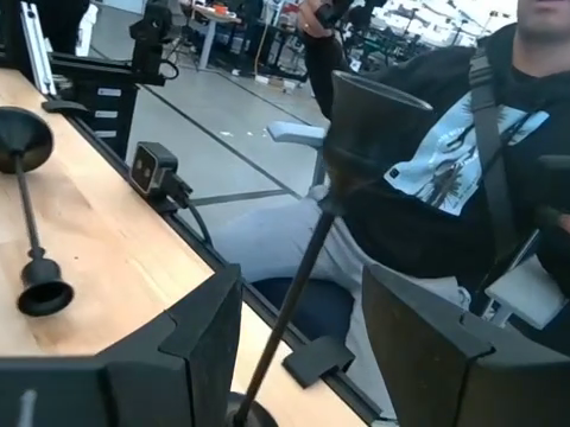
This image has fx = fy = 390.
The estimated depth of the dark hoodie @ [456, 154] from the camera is 61.5 cm.
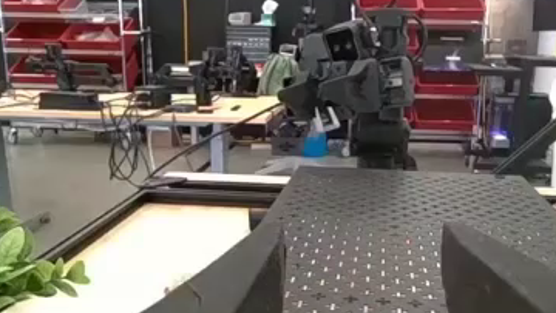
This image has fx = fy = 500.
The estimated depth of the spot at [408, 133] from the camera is 72.3 cm.
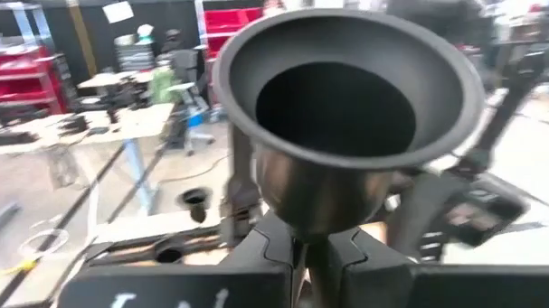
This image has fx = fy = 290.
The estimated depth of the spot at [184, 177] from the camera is 281.6 cm.
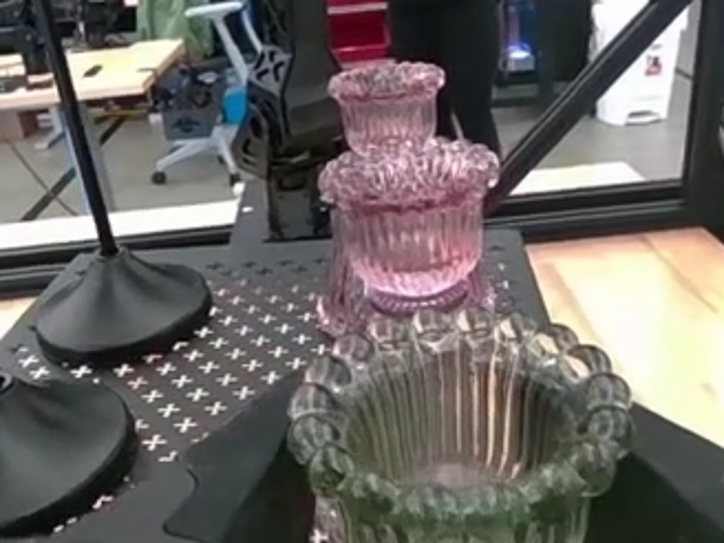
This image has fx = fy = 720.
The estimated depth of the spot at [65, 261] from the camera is 67.1 cm.
